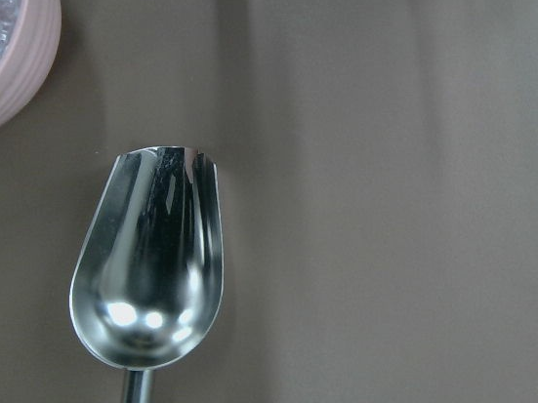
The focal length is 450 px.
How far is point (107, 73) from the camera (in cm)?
33.2
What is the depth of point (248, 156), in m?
0.327
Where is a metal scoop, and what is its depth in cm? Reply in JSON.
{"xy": [147, 283], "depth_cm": 28.7}
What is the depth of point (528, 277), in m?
0.322
